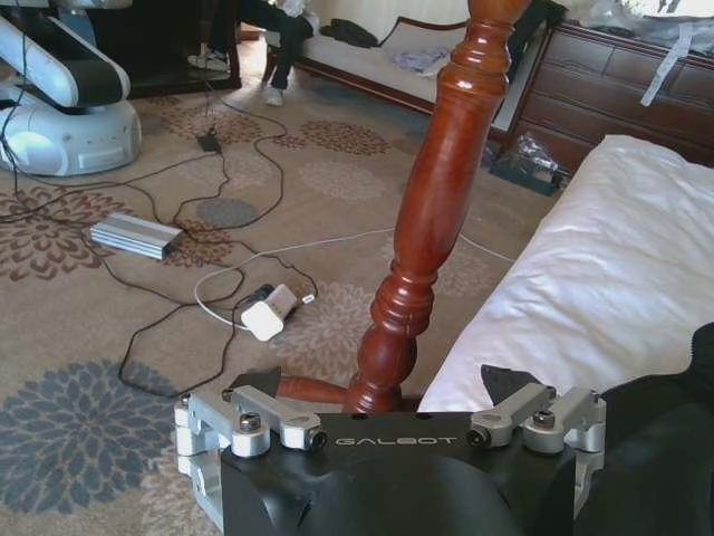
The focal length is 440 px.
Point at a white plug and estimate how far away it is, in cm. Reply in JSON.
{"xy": [264, 317], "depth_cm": 121.7}
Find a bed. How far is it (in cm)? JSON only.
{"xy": [591, 278], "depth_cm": 61.2}
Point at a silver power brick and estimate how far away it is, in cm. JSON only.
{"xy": [137, 233], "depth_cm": 145.8}
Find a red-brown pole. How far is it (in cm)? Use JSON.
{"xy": [431, 222], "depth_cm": 63.5}
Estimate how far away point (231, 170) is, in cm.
209.4
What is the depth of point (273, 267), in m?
1.55
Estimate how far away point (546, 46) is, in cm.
265.3
